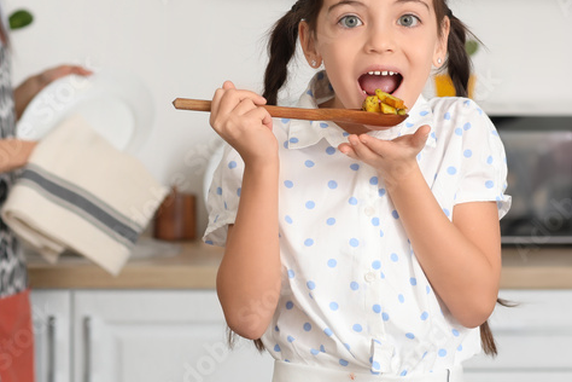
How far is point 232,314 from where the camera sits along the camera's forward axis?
121 centimetres

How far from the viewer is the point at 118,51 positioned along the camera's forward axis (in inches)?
108

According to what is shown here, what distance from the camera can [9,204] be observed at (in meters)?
2.07

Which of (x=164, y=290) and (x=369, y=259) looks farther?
(x=164, y=290)

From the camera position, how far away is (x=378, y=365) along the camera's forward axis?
1.21 m

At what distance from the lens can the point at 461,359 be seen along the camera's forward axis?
50.1 inches

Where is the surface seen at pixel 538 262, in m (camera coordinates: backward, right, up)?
(-2.39, 0.49, -0.14)

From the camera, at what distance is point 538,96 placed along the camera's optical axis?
277 centimetres

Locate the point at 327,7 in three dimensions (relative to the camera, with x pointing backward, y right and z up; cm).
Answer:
(-122, 4, 18)

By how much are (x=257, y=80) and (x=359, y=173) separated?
58.1 inches

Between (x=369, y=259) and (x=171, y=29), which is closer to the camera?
(x=369, y=259)

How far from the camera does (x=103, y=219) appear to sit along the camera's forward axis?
2.19m

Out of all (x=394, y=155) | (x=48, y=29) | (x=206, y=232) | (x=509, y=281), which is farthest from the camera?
(x=48, y=29)

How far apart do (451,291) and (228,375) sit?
1.20 meters

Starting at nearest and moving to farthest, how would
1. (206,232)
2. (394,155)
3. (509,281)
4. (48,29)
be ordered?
(394,155) → (206,232) → (509,281) → (48,29)

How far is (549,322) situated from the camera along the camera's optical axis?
2.34 m

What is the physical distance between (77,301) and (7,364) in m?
0.23

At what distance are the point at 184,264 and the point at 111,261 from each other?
0.19 metres

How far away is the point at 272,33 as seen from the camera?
137cm

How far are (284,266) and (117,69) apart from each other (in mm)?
1526

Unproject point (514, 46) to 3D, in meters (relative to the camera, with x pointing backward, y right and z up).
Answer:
(-2.76, 0.52, 0.33)

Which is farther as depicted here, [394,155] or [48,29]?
[48,29]

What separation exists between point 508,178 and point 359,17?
4.36 feet
